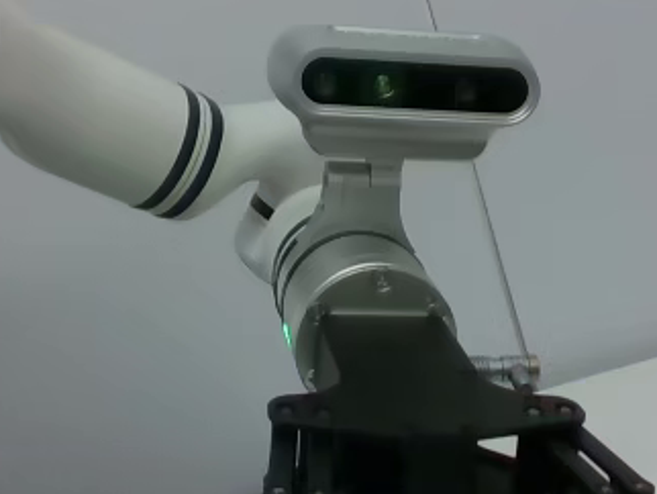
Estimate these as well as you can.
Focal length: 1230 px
Prompt: Please report the distance between the lens and point (19, 258).
Response: Approximately 85.9 cm

Prompt: Checking: how far is point (231, 1) from my camera right now?
Response: Approximately 83.4 cm

Prompt: Determine the distance from point (19, 258) to point (90, 92).
Response: Approximately 35.8 cm

Prompt: How far is point (90, 92) from me, looking through this camera?
Response: Approximately 52.7 cm

